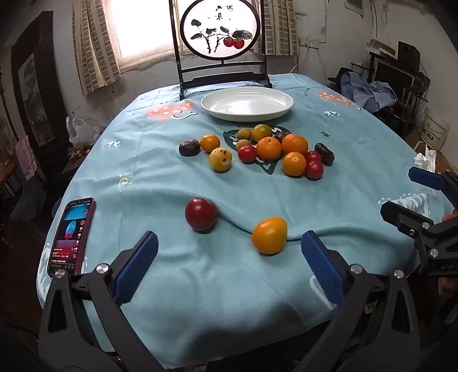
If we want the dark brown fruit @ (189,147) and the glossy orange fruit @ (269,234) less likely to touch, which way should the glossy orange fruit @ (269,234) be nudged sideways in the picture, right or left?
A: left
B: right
B
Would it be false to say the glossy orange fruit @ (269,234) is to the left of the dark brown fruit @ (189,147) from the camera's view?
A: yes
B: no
A
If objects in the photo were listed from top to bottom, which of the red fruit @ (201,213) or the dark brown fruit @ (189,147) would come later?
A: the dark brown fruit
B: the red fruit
B
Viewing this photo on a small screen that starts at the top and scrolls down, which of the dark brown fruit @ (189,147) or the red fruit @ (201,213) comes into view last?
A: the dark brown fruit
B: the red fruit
B
